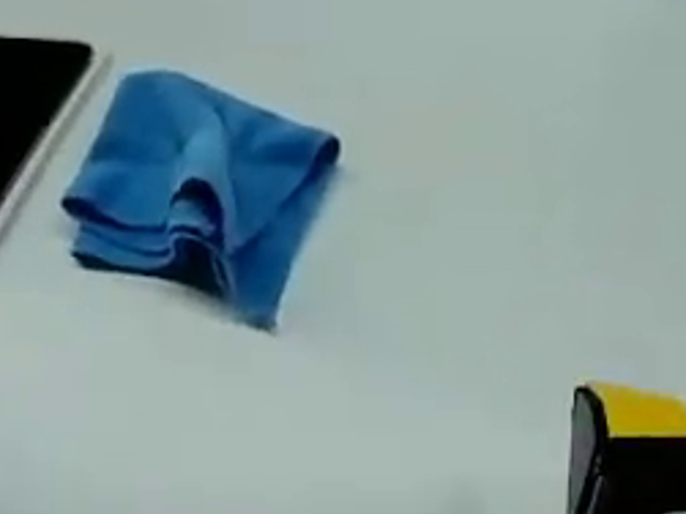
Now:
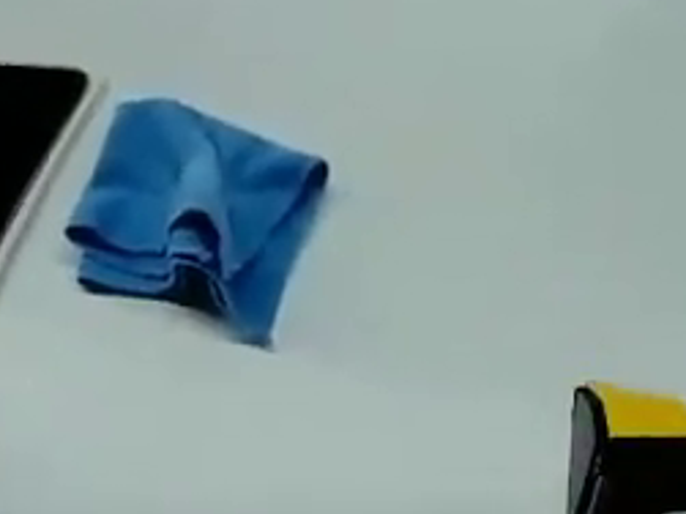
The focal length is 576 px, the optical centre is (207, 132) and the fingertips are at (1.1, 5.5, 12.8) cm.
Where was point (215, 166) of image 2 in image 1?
[221, 139]
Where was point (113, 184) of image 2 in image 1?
[113, 157]
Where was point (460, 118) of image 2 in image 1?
[475, 101]
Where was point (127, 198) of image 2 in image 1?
[127, 171]
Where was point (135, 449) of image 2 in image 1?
[126, 435]
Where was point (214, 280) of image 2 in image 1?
[216, 255]
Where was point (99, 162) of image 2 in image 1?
[100, 135]
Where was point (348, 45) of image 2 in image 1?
[361, 24]
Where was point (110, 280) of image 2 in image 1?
[107, 255]
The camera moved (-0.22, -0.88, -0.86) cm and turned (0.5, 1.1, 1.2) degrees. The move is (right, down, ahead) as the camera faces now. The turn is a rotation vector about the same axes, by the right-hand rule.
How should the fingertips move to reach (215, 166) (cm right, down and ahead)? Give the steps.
In image 1: (221, 139)
Lens distortion: small
Without the rotation = (221, 139) rotated by (-0.5, -1.1, -1.2) degrees = (210, 144)
Parallax in y = 144 - 166 = -22 px
Pixels from centre = 144 - 132 = 12 px
Depth = (focal length * move down - pixels from centre * move ahead) / parallax = (576 * (-0.88) - 12 * (-0.86)) / (-22) = (-506.88 - (-10.32)) / (-22) = -496.56 / (-22) = 22.6 cm
Right of the camera = (x - centre x) * depth / focal length = (215 - 207) * 22.6 / 576 = 0.3 cm
Down from the camera = (y - centre y) * depth / focal length = (166 - 132) * 22.6 / 576 = 1.3 cm
Offset = (right, down, depth) - fingertips = (0.3, 1.3, 22.6) - (1.1, 5.5, 12.8) = (-0.8, -4.2, 9.8) cm
If I closed now, would that point be between the fingertips? no
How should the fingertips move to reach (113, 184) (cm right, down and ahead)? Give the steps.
In image 1: (113, 157)
Lens distortion: small
Without the rotation = (113, 157) rotated by (-0.5, -1.1, -1.2) degrees = (102, 164)
Parallax in y = 164 - 184 = -20 px
Pixels from centre = 164 - 132 = 32 px
Depth = (focal length * move down - pixels from centre * move ahead) / parallax = (576 * (-0.88) - 32 * (-0.86)) / (-20) = (-506.88 - (-27.52)) / (-20) = -479.36 / (-20) = 24.0 cm
Right of the camera = (x - centre x) * depth / focal length = (113 - 207) * 24.0 / 576 = -3.9 cm
Down from the camera = (y - centre y) * depth / focal length = (184 - 132) * 24.0 / 576 = 2.2 cm
Offset = (right, down, depth) - fingertips = (-3.9, 2.2, 24.0) - (1.1, 5.5, 12.8) = (-5.0, -3.3, 11.2) cm
If I closed now, would that point be between the fingertips? no
